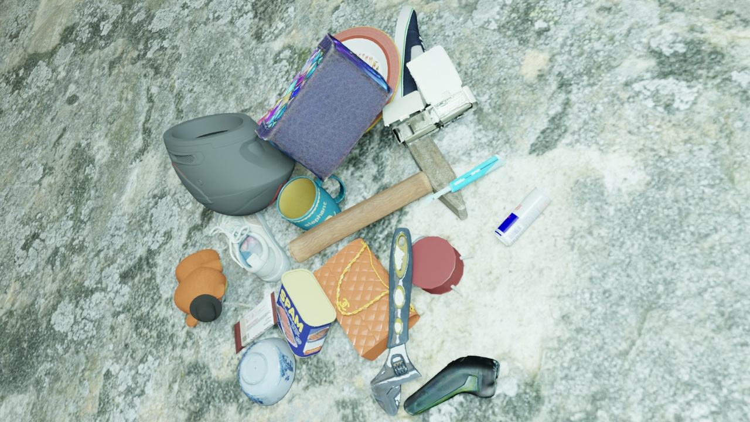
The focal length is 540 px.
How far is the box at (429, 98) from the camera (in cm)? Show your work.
Edges: (383, 121), (458, 73)
Real size ≈ 14.1 cm
Apparent size = √((458 - 383)² + (121 - 73)²) = 89 px
Distance from the camera = focal length · real size / apparent size = 540 · 14.1 / 89 = 85.6 cm
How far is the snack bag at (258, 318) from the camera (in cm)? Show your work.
Edges: (273, 292), (236, 352)
Real size ≈ 12.5 cm
Apparent size = √((273 - 236)² + (352 - 292)²) = 70 px
Distance from the camera = focal length · real size / apparent size = 540 · 12.5 / 70 = 96.4 cm
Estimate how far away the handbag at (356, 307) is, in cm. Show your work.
Edges: (329, 259), (386, 349)
Real size ≈ 17.2 cm
Apparent size = √((386 - 329)² + (349 - 259)²) = 107 px
Distance from the camera = focal length · real size / apparent size = 540 · 17.2 / 107 = 86.8 cm
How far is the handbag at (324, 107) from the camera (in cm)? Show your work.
Edges: (362, 60), (288, 156)
Real size ≈ 19.6 cm
Apparent size = √((362 - 288)² + (156 - 60)²) = 121 px
Distance from the camera = focal length · real size / apparent size = 540 · 19.6 / 121 = 87.5 cm
